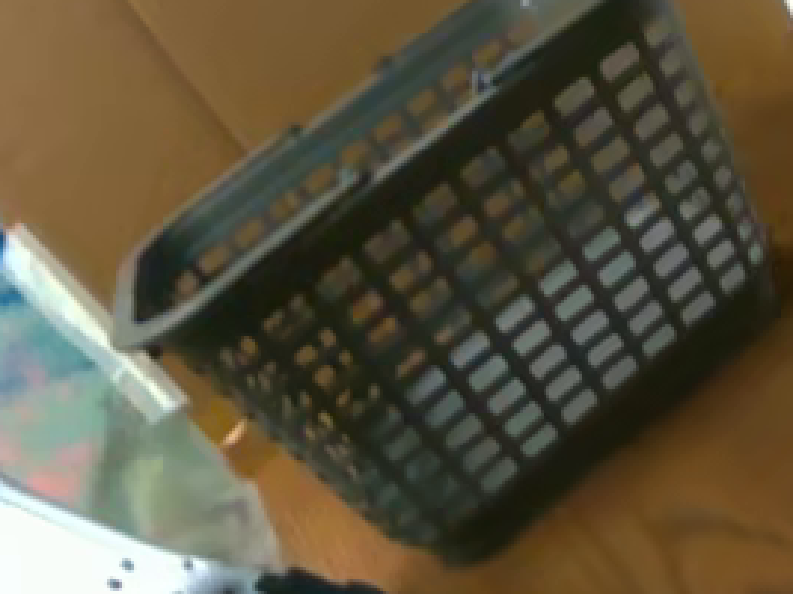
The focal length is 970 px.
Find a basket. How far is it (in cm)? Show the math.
Pixel: (461, 280)
Edge pixels: (268, 433), (707, 97)
Apparent span = sqrt((707 - 268)^2 + (433 - 97)^2) = 553 px
True span ≈ 35.1 cm
Depth = focal length * true span / apparent span = 970 * 35.1 / 553 = 61.6 cm
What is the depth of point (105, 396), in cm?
92.5
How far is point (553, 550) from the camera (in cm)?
64.2
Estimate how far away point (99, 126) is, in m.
0.87
